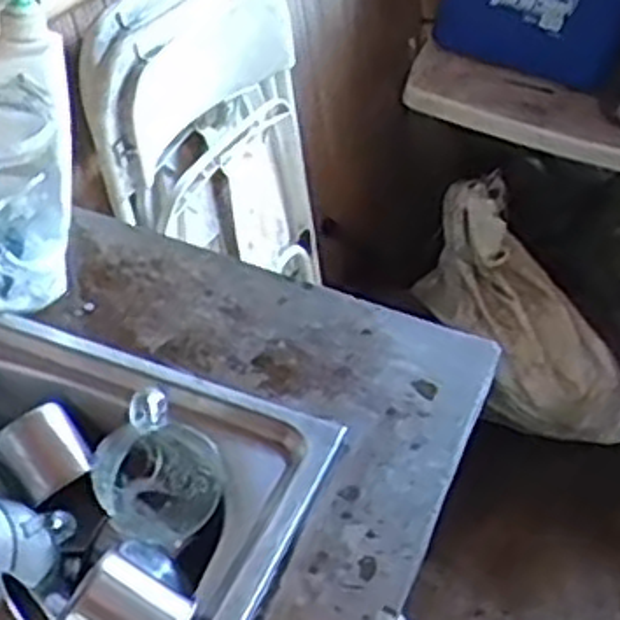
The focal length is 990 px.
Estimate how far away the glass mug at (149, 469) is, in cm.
70.4
